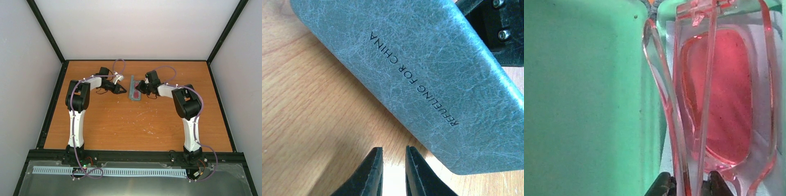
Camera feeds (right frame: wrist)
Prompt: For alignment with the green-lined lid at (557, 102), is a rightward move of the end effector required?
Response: nope

